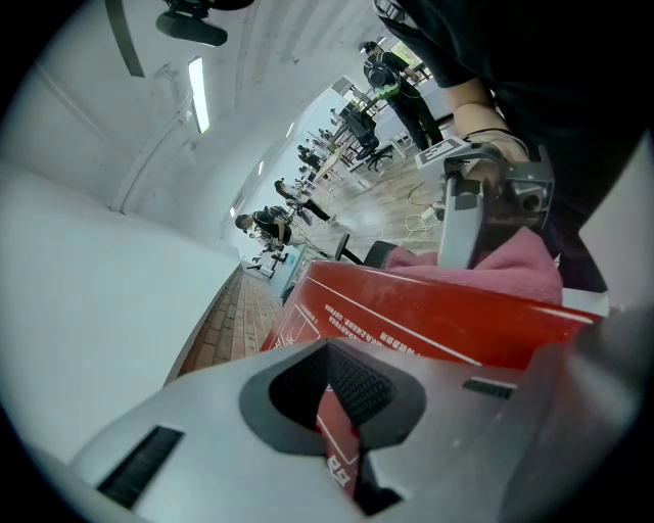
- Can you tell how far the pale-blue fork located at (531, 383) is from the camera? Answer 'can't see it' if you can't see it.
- can't see it
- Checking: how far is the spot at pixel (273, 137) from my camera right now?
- It's 2.80 metres away.
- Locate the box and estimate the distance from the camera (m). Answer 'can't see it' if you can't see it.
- (429, 317), 0.07 metres
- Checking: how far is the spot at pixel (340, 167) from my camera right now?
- Somewhere near 3.67 metres.
